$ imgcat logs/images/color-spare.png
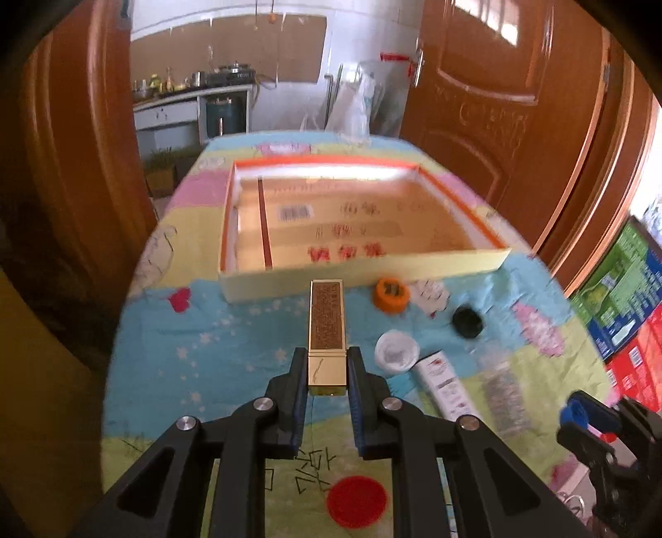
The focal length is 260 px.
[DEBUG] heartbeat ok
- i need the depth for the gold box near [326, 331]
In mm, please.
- roughly 124 mm
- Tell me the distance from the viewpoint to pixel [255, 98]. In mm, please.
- roughly 1505 mm
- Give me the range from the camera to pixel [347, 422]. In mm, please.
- roughly 141 mm
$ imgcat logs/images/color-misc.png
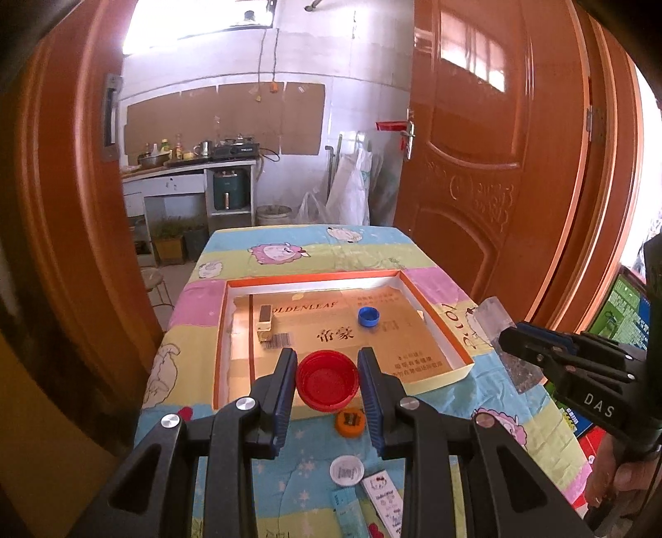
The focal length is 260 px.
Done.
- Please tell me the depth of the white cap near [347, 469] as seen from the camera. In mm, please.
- roughly 185 mm
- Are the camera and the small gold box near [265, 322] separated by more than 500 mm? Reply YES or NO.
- NO
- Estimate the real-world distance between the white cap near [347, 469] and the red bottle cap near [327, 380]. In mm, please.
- roughly 136 mm
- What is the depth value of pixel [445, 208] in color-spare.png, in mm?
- roughly 330 mm
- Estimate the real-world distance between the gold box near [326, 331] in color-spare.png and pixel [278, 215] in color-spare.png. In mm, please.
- roughly 186 mm
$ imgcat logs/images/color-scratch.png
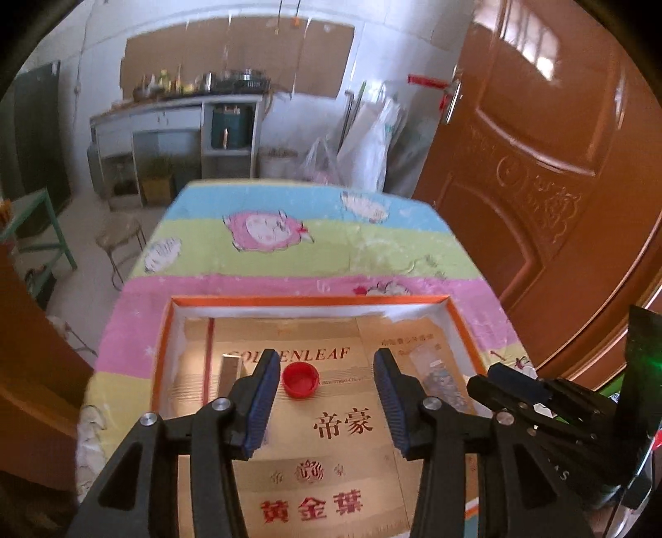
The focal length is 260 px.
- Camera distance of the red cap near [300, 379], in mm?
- roughly 205 mm
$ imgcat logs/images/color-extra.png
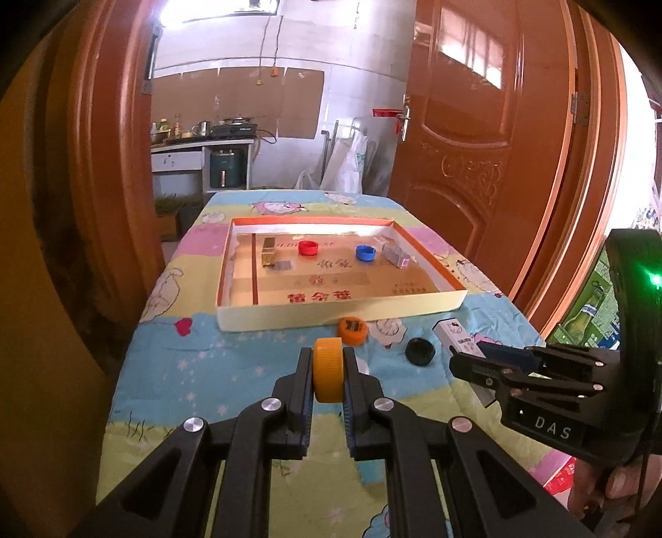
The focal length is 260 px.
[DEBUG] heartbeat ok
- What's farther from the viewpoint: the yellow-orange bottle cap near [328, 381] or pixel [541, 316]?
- pixel [541, 316]
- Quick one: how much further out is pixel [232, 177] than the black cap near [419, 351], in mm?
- roughly 1387 mm
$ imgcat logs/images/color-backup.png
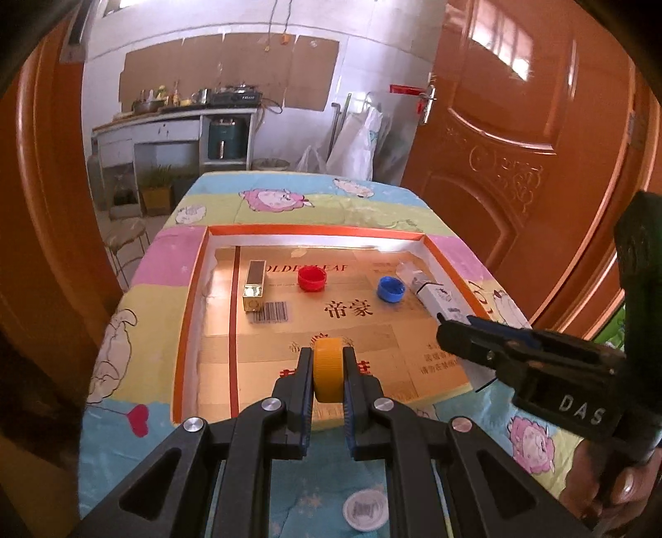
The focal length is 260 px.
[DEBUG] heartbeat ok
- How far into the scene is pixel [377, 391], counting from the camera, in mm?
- roughly 87 mm
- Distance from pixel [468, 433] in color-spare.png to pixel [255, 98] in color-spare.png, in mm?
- roughly 2188 mm
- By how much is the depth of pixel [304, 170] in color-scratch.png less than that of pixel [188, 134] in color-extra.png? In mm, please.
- 441 mm
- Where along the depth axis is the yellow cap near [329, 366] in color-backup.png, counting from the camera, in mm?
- roughly 99 mm
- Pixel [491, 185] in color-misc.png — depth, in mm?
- roughly 602 mm
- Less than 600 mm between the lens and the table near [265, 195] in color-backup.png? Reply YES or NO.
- YES
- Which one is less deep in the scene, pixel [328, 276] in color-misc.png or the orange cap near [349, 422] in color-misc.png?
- the orange cap near [349, 422] in color-misc.png
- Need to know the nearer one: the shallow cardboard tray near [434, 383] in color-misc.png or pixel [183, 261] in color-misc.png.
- the shallow cardboard tray near [434, 383] in color-misc.png
